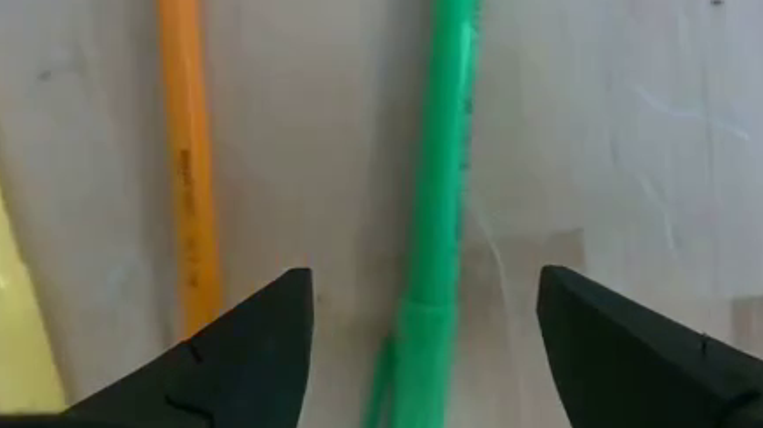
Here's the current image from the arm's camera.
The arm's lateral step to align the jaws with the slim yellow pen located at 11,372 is 8.3 cm left.
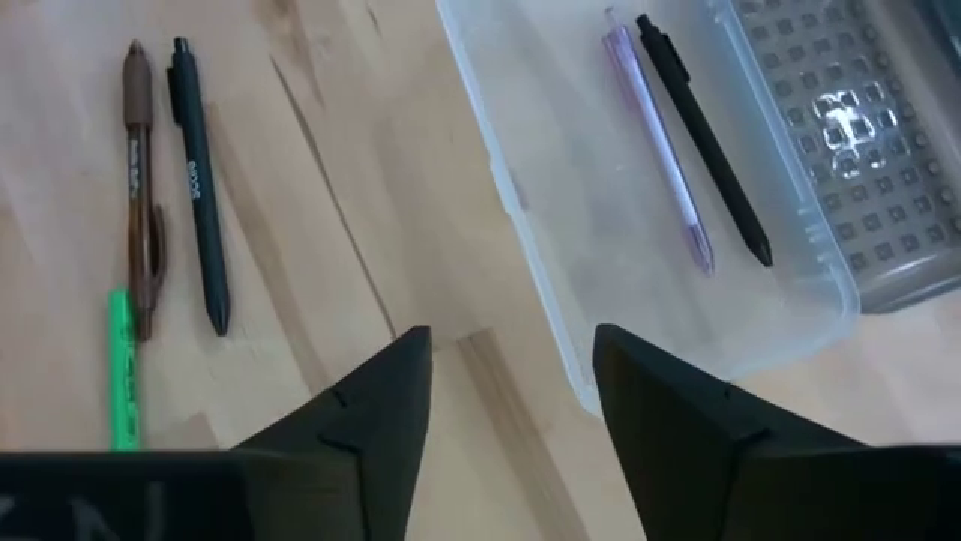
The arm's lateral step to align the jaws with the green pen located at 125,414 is 15.9 cm left.
